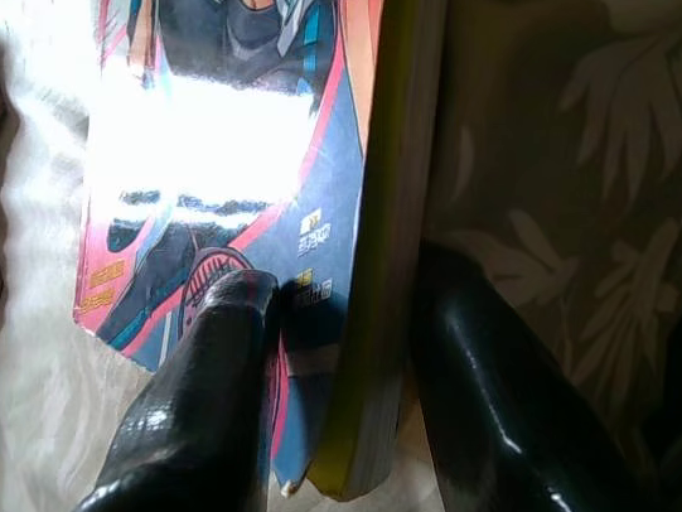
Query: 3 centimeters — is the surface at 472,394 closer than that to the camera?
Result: no
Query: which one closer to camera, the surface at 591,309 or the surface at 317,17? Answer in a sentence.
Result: Of the surface at 591,309 and the surface at 317,17, nearest the camera position is the surface at 317,17.
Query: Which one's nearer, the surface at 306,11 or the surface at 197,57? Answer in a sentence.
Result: The nearer to the camera, of the surface at 306,11 and the surface at 197,57, is the surface at 306,11.
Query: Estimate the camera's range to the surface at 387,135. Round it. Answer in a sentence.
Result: The distance from the camera to the surface at 387,135 is 9 centimeters.
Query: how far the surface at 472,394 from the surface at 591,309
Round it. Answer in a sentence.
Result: Going straight from the surface at 472,394 to the surface at 591,309 covers 8 centimeters.
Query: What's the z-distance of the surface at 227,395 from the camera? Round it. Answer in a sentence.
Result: The surface at 227,395 has a depth from the camera of 6 centimeters.
